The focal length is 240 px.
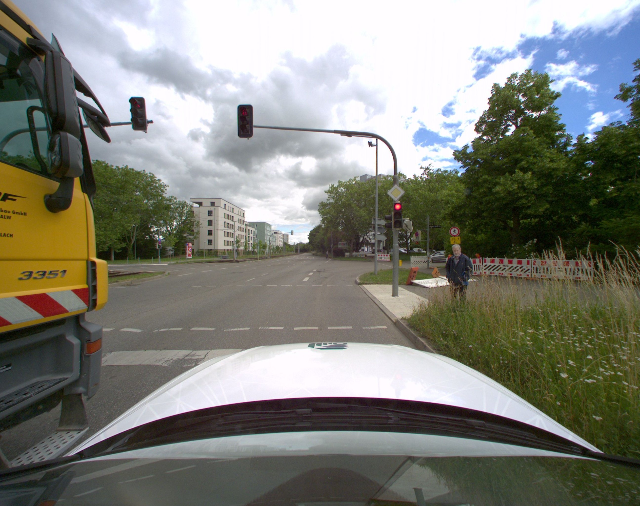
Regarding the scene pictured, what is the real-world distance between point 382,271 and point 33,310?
15.9 m

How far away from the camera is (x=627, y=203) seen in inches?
410

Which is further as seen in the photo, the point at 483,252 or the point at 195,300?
the point at 483,252

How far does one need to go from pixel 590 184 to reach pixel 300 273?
615 inches

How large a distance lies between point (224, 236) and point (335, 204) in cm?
4629

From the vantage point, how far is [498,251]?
55.3 ft

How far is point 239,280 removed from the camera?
43.1 feet

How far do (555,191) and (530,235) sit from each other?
3223mm

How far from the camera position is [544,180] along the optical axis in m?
13.9

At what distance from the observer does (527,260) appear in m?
12.6

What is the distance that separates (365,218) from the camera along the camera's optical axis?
38971mm

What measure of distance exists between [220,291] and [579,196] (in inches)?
698

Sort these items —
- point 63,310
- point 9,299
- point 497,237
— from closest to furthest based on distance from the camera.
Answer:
point 9,299, point 63,310, point 497,237

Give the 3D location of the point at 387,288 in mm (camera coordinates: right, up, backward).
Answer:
(2506, -1466, -9549)

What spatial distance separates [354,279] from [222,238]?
70659 millimetres

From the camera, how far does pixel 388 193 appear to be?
7.91m

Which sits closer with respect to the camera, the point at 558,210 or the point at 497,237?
the point at 558,210

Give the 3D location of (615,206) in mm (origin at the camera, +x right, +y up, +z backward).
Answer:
(14456, 2220, -11880)

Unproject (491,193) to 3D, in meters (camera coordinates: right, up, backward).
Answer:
(9.84, 3.36, -14.12)

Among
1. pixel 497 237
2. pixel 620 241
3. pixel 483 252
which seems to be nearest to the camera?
pixel 620 241

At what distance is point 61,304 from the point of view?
1.49 m

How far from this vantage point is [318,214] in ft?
149

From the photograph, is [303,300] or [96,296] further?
[303,300]
